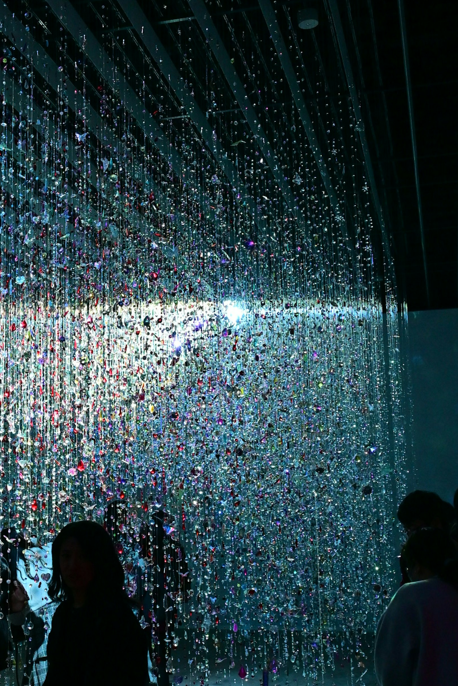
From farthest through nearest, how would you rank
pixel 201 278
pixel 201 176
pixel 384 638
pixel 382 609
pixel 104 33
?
pixel 382 609, pixel 201 278, pixel 201 176, pixel 104 33, pixel 384 638

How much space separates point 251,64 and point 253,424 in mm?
5627

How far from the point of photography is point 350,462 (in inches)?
480

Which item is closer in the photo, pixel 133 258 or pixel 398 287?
pixel 133 258

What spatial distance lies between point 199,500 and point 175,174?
4.29 m

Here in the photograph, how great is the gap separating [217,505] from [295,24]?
6.49 meters

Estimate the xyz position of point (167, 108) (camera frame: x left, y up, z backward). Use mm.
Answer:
(476, 1796, -7564)

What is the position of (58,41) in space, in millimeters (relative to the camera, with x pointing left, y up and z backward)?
(1137, 2011, -6514)

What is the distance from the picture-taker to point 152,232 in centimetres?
957

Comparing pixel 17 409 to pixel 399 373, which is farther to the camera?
pixel 399 373

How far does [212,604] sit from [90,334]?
3.78 metres

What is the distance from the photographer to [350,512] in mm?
12370

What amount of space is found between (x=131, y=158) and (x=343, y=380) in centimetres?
532

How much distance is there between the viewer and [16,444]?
9.26 m

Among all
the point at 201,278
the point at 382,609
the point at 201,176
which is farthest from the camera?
the point at 382,609

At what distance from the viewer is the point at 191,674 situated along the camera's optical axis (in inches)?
342

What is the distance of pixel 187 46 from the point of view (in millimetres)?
6705

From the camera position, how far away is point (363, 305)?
43.8 feet

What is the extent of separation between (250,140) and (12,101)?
2002 mm

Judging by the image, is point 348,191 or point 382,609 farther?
point 382,609

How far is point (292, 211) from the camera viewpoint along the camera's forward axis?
9.70 meters

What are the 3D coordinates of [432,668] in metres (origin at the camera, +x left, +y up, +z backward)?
(-0.56, -0.90, -2.81)

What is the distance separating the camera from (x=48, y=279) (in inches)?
373
